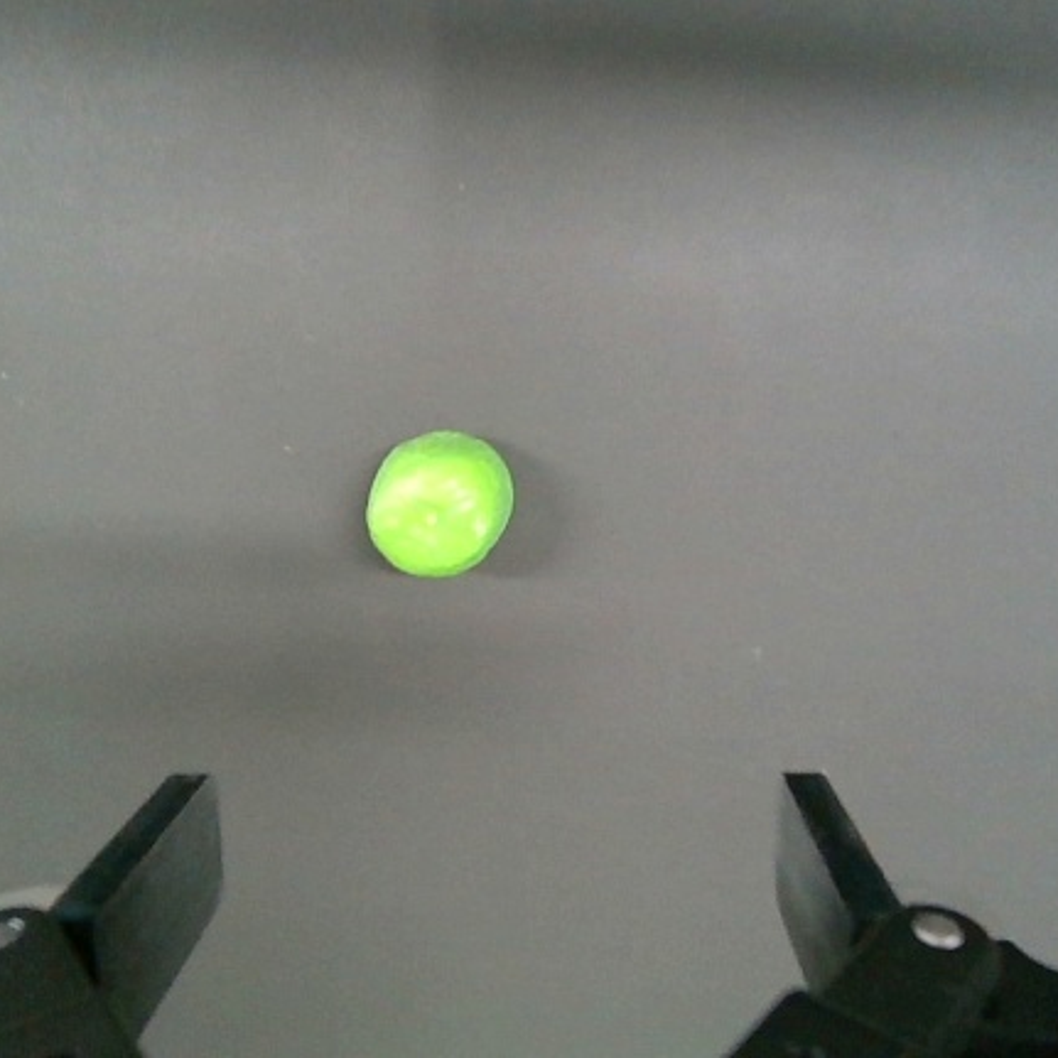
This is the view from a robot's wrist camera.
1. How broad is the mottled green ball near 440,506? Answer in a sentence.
For the mottled green ball near 440,506, the width is 7.3 cm.
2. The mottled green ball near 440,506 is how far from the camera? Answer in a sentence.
In camera coordinates, the mottled green ball near 440,506 has a depth of 46.3 cm.
